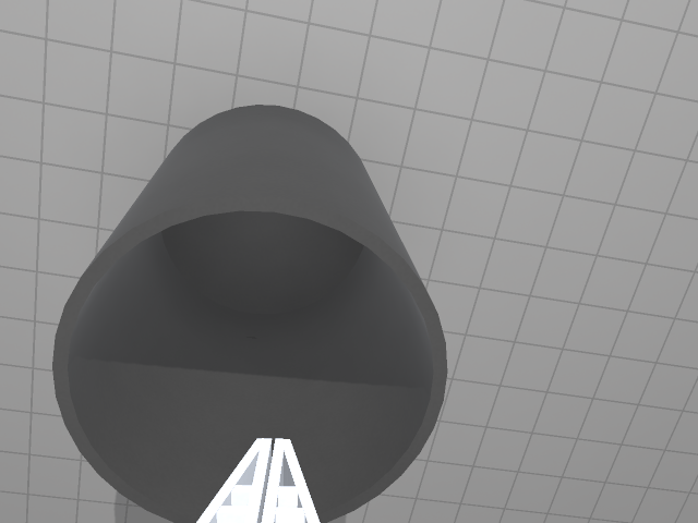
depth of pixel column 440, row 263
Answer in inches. Depth: 10.1 in.
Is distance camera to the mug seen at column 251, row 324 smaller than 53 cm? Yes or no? Yes.
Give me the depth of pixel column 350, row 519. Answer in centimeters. Estimated at 29.8 cm.
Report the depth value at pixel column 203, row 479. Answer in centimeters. About 16.0 cm from the camera.
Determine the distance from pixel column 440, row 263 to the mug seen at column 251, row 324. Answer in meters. Estimated: 0.075 m.
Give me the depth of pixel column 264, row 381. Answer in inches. It's 8.2 in away.
